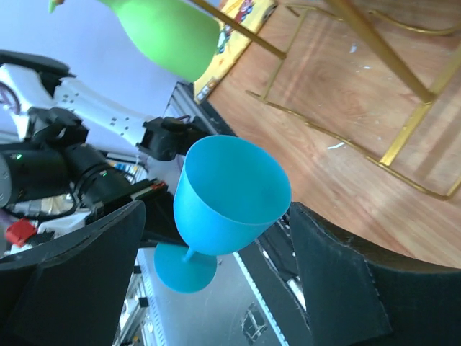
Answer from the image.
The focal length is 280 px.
true width of the blue bowl seen at (x=234, y=190) ... 97 millimetres
which nearer the blue disc seen at (x=186, y=277) or the blue bowl seen at (x=234, y=190) ... the blue bowl
the blue disc seen at (x=186, y=277) distance from the blue bowl seen at (x=234, y=190) ... 141 millimetres
